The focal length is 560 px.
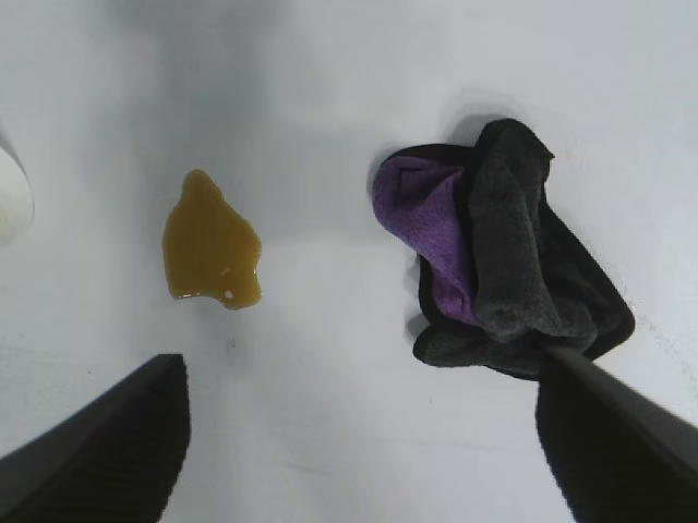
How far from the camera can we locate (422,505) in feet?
0.992

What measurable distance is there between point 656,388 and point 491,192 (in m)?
0.126

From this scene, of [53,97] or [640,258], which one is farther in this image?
[53,97]

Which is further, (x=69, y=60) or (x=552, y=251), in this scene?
(x=69, y=60)

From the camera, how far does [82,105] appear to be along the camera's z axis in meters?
0.321

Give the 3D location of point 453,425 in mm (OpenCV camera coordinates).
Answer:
(52, 92, 293)

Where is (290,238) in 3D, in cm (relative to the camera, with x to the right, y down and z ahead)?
(-3.3, -0.6, 30.1)

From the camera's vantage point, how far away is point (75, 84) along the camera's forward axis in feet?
1.050

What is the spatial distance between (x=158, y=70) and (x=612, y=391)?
0.948 feet

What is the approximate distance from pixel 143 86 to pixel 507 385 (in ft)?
0.826

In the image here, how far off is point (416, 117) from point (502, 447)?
17.3 centimetres

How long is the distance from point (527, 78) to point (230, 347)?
0.210 m

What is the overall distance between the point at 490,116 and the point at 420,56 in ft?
0.148

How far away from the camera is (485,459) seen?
291mm

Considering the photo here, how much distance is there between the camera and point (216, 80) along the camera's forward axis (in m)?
0.301

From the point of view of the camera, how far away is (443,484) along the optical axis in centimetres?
29.8

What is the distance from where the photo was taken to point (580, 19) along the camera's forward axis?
0.846 ft

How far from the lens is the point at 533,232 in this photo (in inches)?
9.85

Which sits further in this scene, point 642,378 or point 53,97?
point 53,97

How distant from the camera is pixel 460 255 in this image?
252 millimetres

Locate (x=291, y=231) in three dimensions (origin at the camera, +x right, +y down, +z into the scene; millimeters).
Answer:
(-33, -10, 301)
